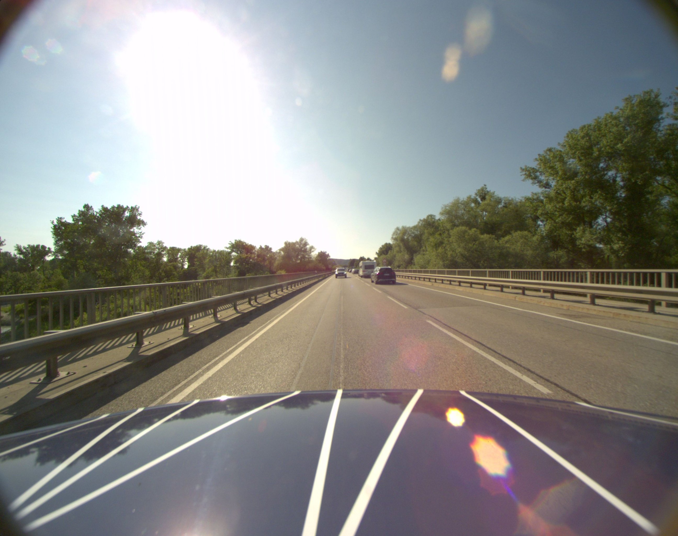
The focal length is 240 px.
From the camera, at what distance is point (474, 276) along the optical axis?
15.4 meters

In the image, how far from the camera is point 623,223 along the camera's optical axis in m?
39.7

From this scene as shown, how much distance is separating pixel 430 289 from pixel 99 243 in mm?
94111

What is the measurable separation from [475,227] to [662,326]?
125 ft

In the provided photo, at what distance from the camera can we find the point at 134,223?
71.4m

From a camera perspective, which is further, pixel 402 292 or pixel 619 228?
pixel 619 228

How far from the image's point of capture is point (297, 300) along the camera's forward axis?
512 inches

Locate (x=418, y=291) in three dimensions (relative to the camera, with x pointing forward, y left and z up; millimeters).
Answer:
(16108, -5320, -1419)

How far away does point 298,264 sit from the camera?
257ft

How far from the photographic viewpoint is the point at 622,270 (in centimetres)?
4061

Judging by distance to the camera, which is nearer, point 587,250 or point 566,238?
point 587,250

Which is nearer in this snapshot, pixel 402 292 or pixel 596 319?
pixel 596 319

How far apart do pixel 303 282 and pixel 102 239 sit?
258 ft

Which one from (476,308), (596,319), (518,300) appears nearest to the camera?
(596,319)

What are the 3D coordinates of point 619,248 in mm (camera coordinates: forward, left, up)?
(35779, -41957, 3359)

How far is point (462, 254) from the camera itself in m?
23.3

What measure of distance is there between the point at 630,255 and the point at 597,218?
7858mm

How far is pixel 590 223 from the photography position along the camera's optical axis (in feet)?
150

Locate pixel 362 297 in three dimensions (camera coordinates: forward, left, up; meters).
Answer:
(14.07, -1.34, -1.57)

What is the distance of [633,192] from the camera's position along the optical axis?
129 feet

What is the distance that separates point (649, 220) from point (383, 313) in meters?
66.4

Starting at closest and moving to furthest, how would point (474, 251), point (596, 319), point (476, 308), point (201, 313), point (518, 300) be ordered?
point (201, 313)
point (596, 319)
point (476, 308)
point (518, 300)
point (474, 251)

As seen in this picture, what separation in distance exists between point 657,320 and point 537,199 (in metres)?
57.9
